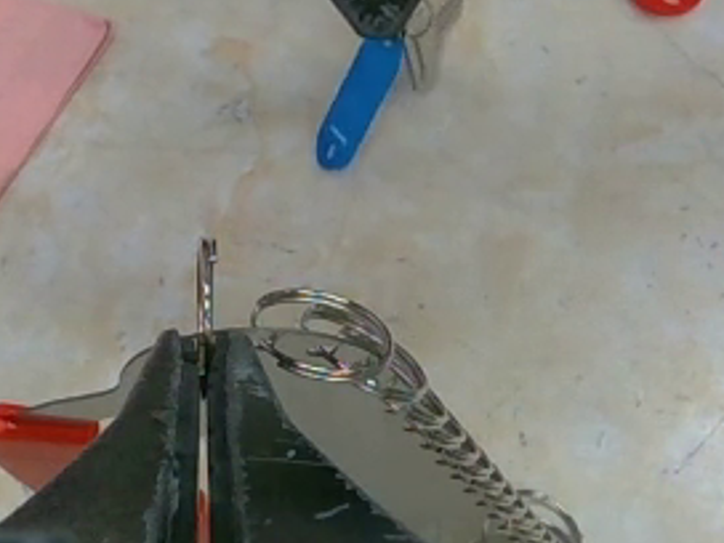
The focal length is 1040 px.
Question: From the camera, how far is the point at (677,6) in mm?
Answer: It's 340 mm away.

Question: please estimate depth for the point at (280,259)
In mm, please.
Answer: About 326 mm.

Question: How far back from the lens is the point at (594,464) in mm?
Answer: About 282 mm.

